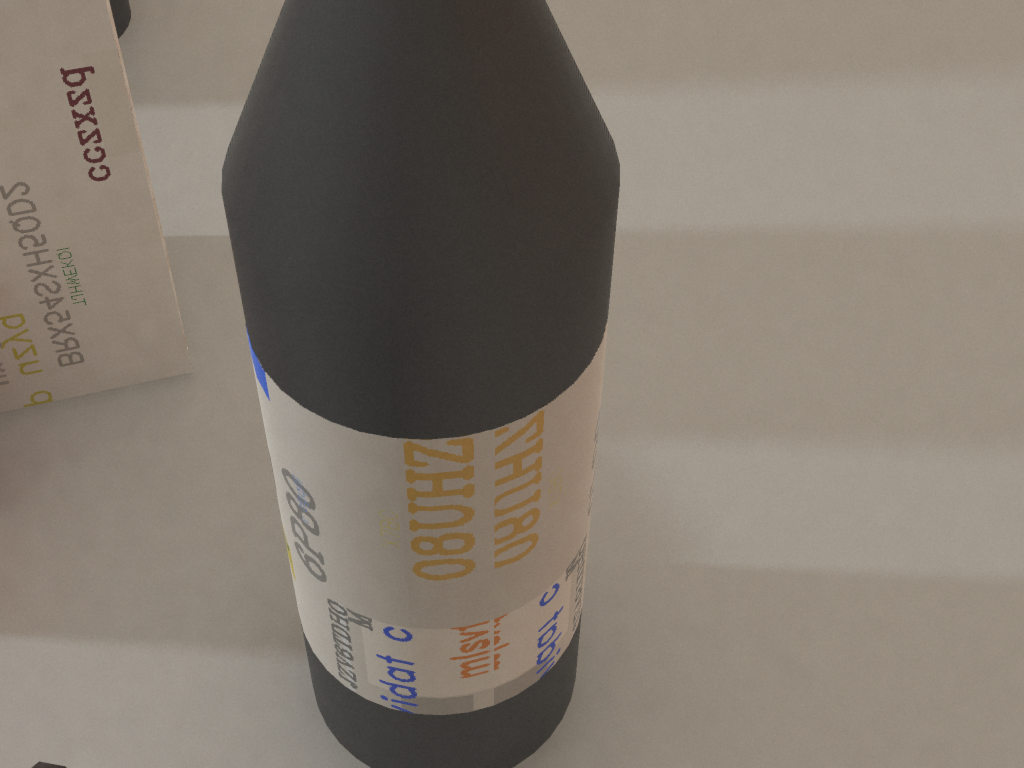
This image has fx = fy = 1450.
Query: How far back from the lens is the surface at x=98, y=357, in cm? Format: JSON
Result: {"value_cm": 47.1}
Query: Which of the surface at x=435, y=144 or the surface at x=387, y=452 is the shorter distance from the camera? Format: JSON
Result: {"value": "surface at x=435, y=144"}
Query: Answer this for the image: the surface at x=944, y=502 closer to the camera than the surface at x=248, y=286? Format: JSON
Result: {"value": false}
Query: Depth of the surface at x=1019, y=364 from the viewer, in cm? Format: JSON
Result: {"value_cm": 49.7}
